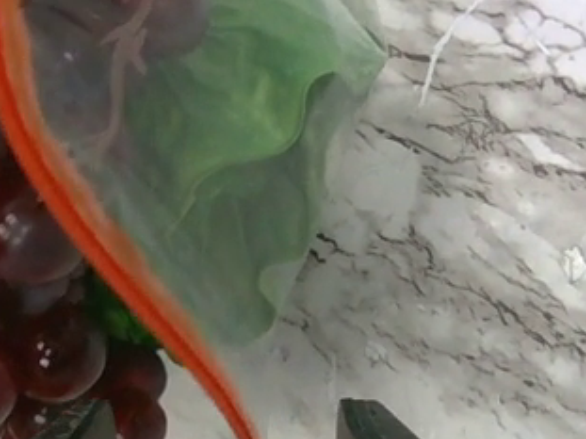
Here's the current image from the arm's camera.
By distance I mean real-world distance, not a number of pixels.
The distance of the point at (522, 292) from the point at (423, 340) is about 35 millimeters.
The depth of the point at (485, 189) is 268 millimeters.
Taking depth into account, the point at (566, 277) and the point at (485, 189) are 38 millimeters apart.
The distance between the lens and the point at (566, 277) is 256 millimeters.
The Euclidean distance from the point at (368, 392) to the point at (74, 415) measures 155 millimeters.
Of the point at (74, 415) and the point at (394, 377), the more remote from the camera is the point at (394, 377).
